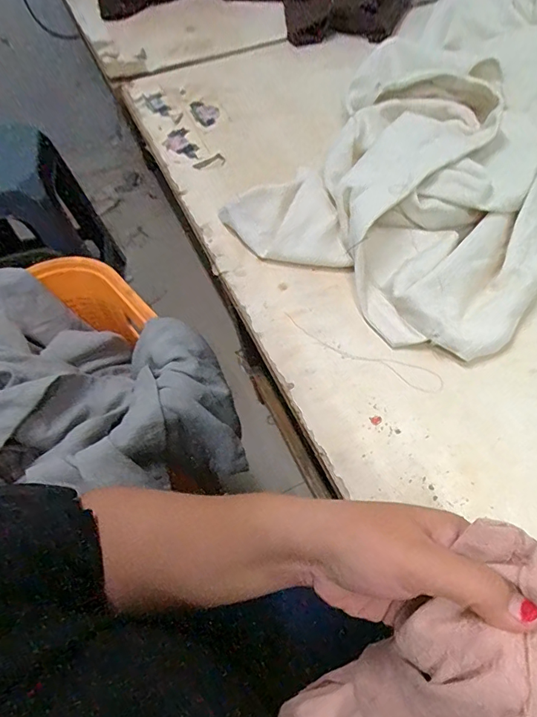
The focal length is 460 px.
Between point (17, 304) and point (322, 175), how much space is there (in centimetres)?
49.2

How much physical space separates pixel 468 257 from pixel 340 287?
0.121 metres

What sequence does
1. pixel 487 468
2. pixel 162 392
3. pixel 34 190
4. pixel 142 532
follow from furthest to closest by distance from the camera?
1. pixel 34 190
2. pixel 162 392
3. pixel 487 468
4. pixel 142 532

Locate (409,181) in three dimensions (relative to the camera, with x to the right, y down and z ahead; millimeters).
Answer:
(130, -155, 435)

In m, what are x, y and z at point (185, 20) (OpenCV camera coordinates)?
(-0.115, -0.497, 0.804)

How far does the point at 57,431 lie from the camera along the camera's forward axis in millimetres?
621

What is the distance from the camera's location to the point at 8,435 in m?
0.594

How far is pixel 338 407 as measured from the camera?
0.380 m

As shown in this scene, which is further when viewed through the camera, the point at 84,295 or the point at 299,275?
the point at 84,295

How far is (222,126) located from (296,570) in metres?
0.588

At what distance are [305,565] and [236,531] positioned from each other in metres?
0.048

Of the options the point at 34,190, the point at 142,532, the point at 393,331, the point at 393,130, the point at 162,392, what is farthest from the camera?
the point at 34,190

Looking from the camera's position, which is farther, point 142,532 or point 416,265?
point 416,265

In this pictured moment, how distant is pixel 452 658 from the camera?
0.604 ft

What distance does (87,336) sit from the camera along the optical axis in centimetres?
76.4

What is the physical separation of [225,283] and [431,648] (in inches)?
14.88

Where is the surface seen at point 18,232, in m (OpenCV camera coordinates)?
(-0.696, -0.337, 1.473)

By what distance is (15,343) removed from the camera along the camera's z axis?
2.229 ft

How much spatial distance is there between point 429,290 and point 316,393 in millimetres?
131

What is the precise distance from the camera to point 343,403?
38.2 cm

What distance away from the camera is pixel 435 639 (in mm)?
192

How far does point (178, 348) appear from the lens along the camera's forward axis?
63.0 centimetres

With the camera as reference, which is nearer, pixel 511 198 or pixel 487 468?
pixel 487 468
